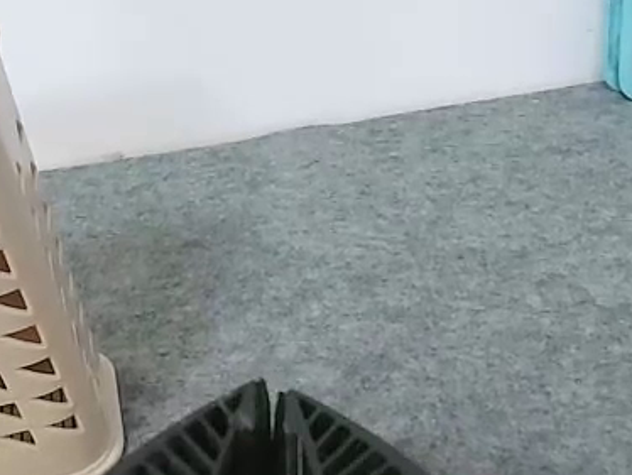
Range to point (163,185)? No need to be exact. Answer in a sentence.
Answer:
From where the picture was taken, point (163,185) is about 18 in away.
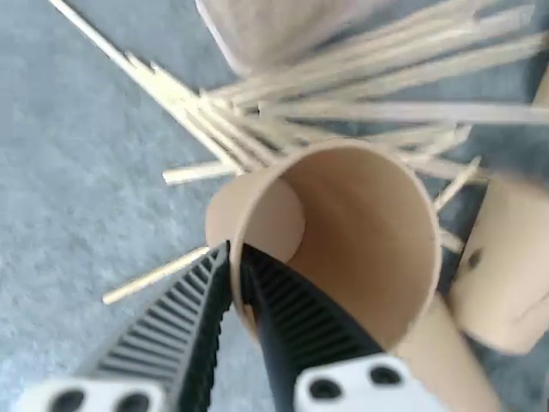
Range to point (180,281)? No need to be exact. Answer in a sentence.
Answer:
From where the picture was taken, point (180,281) is about 4 in away.
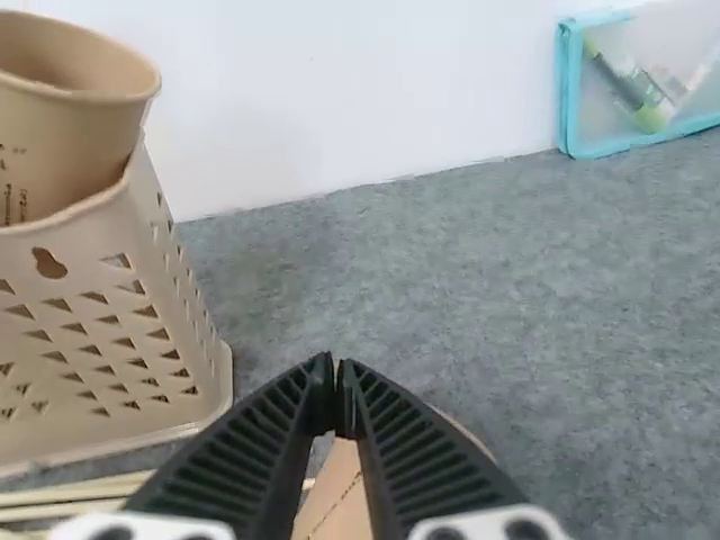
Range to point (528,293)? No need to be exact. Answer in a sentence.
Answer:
From where the picture was taken, point (528,293) is about 14 in away.
